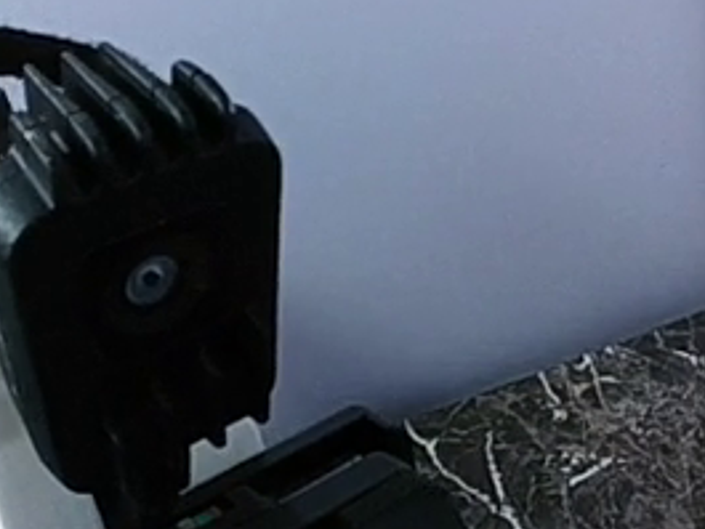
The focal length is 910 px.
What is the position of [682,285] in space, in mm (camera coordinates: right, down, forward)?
(311, 18, 822)

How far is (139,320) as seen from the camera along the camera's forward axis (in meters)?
0.110

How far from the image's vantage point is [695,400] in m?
0.662

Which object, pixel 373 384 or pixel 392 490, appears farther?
pixel 373 384

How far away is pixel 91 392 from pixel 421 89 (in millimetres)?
598

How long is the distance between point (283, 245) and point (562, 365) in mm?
253

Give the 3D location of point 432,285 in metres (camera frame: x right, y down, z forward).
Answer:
(0.066, 0.017, 0.746)

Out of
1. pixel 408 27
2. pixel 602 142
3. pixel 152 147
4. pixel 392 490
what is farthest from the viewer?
pixel 602 142

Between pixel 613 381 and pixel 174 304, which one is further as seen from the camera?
pixel 613 381

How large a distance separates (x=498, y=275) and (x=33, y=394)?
2.201ft

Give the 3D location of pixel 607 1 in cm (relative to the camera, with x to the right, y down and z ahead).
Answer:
(20.1, -21.4, 69.4)

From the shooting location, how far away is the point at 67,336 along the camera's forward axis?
0.104m

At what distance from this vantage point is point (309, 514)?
0.482 ft

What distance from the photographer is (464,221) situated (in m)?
0.733

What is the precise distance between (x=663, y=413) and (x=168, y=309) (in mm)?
615

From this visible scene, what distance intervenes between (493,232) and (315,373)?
187mm

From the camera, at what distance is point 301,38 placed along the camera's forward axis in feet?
2.119

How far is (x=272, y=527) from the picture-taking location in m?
0.145

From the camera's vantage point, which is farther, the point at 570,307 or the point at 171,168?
the point at 570,307

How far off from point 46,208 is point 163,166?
0.014 m

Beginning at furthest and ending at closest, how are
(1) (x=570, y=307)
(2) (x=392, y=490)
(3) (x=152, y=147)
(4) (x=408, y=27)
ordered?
(1) (x=570, y=307) → (4) (x=408, y=27) → (2) (x=392, y=490) → (3) (x=152, y=147)

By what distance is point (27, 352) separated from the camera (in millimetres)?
104

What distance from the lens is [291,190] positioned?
688mm
